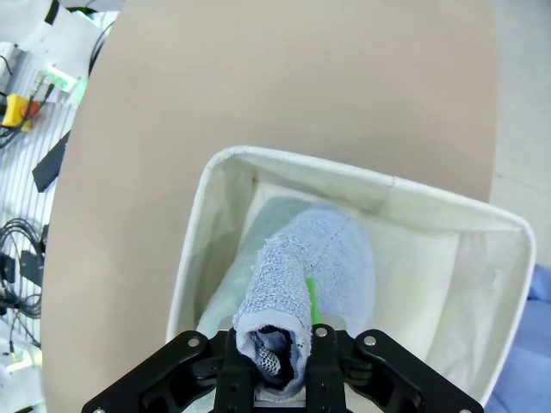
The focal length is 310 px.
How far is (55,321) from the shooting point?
0.393 meters

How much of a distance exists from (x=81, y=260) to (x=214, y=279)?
243 mm

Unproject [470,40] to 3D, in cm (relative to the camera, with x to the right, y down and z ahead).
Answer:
(27.8, -24.8, 33.6)

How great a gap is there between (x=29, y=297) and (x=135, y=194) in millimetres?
493

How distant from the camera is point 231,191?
28.2cm

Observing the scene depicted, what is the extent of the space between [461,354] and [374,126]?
0.275 metres

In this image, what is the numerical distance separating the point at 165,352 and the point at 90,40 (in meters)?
0.670

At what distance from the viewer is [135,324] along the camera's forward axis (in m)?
0.375

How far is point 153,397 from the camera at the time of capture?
79 mm

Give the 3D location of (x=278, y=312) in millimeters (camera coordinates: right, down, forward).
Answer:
(1, 31, 95)

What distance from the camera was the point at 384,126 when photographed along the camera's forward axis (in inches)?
13.67

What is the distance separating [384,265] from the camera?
0.336m

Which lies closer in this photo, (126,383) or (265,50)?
(126,383)

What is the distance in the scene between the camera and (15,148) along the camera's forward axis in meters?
0.579

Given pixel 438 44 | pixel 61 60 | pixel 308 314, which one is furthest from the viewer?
pixel 61 60

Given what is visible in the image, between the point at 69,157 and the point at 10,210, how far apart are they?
0.394 m

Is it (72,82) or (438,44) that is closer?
(438,44)

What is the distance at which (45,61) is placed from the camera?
1.460 ft

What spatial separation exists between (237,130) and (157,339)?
0.948 ft

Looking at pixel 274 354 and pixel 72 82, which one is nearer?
pixel 274 354

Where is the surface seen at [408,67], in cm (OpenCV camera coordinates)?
(17.0, -18.7, 34.6)

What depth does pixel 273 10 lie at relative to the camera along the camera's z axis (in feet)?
1.211

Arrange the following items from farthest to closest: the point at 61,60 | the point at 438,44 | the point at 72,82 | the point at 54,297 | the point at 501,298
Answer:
the point at 72,82, the point at 61,60, the point at 54,297, the point at 438,44, the point at 501,298
